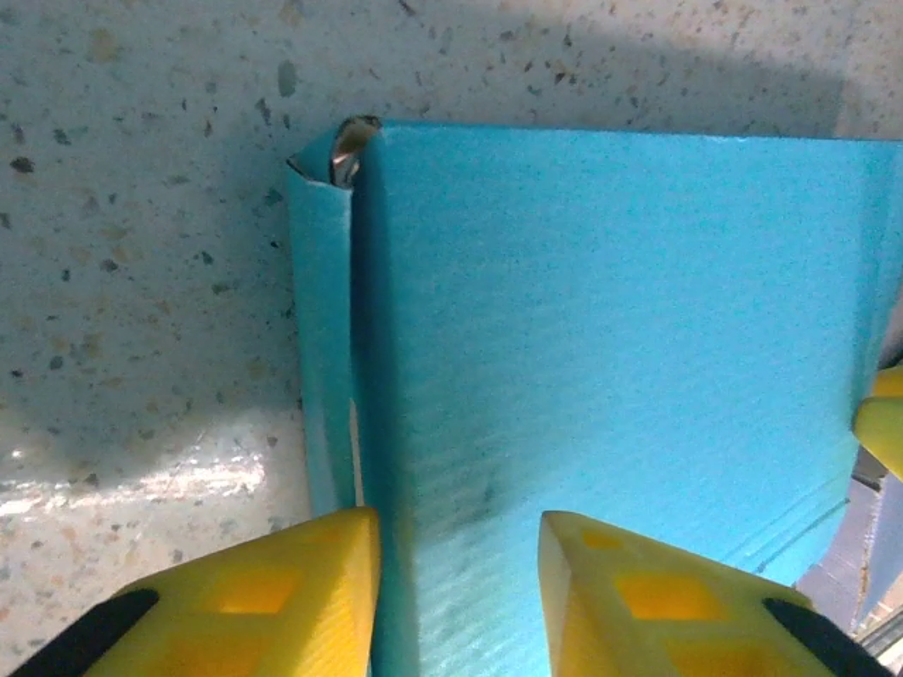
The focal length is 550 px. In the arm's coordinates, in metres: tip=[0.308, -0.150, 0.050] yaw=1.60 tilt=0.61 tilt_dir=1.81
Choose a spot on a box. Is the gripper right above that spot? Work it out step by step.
Box: pixel (607, 325)
Where the gripper would land: (456, 537)
Gap right in the image ≈ 0.034 m
Gap up in the image ≈ 0.031 m
Image right, in the arm's axes = (cos(yaw), sin(yaw)) = (cos(1.60), sin(1.60)) = (-0.029, 1.000)
Image up, in the arm's axes = (-sin(yaw), cos(yaw)) = (-1.000, -0.029)
Move = gap right × image right + gap up × image up = 0.034 × (-0.029, 1.000) + 0.031 × (-1.000, -0.029) = (-0.032, 0.033) m
Target = tip + move = (0.308, -0.150) + (-0.032, 0.033) = (0.276, -0.117) m
Length of the move = √((-0.032)² + 0.033²) = 0.046 m
Lined up (within 0.02 m)? 0.046 ≥ 0.02, so no
